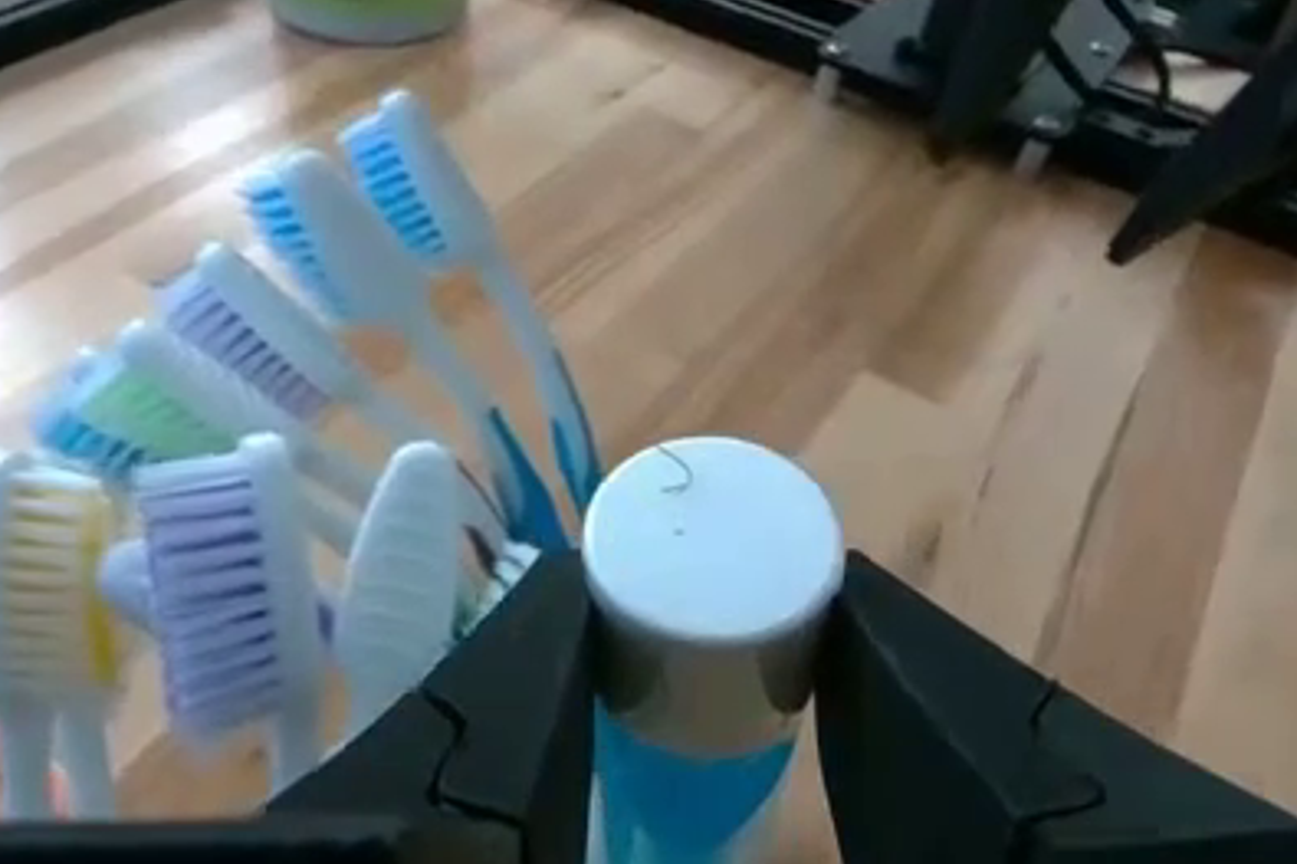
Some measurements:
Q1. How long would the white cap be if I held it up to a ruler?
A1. 29 mm.

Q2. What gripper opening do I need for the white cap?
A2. 20 mm or so.

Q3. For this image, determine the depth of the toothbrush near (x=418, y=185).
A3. Approximately 169 mm.

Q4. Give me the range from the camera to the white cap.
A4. The white cap sits about 91 mm away.

